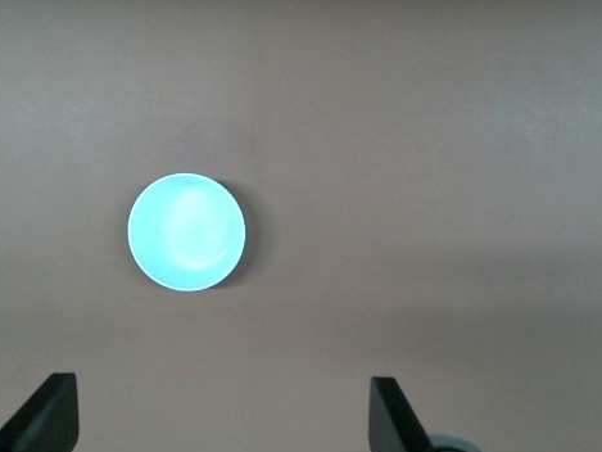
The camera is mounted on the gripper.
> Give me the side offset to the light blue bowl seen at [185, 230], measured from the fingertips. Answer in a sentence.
The left/right displacement of the light blue bowl seen at [185, 230] relative to the tool tip is 6.8 centimetres to the left.
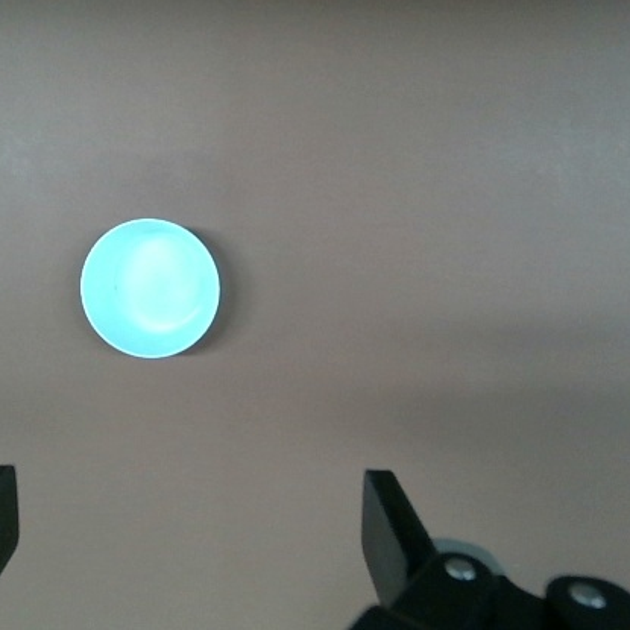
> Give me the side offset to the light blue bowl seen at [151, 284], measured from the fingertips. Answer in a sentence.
The left/right displacement of the light blue bowl seen at [151, 284] relative to the tool tip is 6.3 centimetres to the left.
